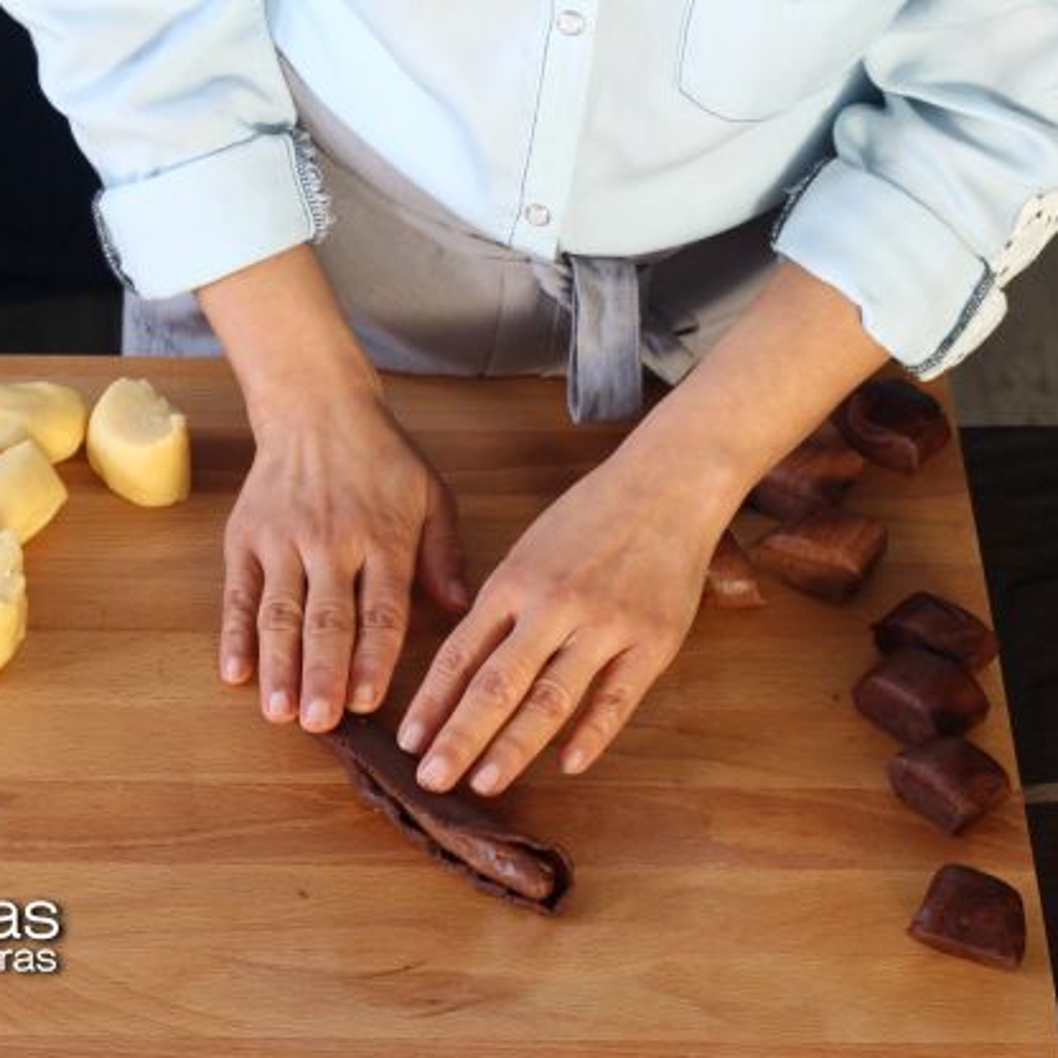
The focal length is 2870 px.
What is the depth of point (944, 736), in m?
1.205
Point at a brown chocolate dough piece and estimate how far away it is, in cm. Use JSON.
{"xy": [448, 822], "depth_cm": 115.5}
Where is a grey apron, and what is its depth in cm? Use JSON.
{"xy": [494, 291], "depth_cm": 136.6}
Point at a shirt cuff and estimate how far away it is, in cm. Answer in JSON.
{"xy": [212, 214], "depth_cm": 127.0}
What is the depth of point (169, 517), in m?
1.295
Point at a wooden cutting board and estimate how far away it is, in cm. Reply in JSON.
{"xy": [273, 825], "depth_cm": 118.0}
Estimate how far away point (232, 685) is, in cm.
122.4
